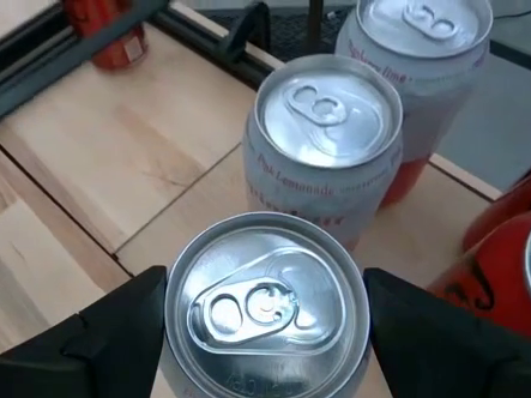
### In the image from the wrist camera, what shift lines the gripper up on the white can @ 418,37 in centimeters? Just the number. Count right and down as positive.
6.7, -6.9

### Sideways distance, fingertips to the red cola can @ 528,279 in centimeters? Just the number. Use signs: + is right.
7.6

### From the fingertips, how far forward (along the gripper axis) is the white can @ 418,37 in centimeters? Just the number.
8.0

